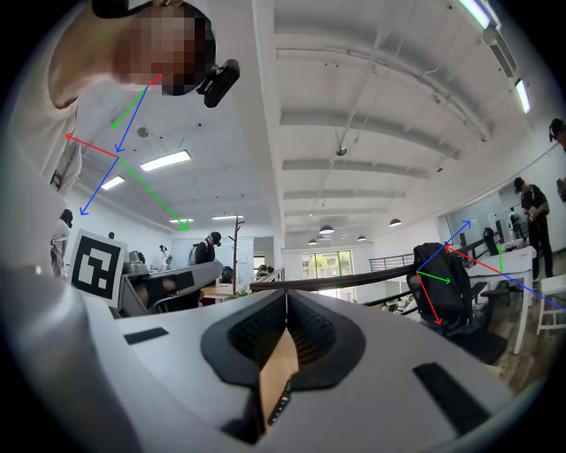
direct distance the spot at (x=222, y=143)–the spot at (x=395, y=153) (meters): 4.57
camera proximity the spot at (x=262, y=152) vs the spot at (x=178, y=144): spot at (x=262, y=152)
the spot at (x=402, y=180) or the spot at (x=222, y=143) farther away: spot at (x=402, y=180)
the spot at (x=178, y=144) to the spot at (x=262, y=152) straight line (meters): 2.82
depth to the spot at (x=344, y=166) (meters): 3.52
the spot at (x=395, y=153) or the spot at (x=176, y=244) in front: spot at (x=395, y=153)
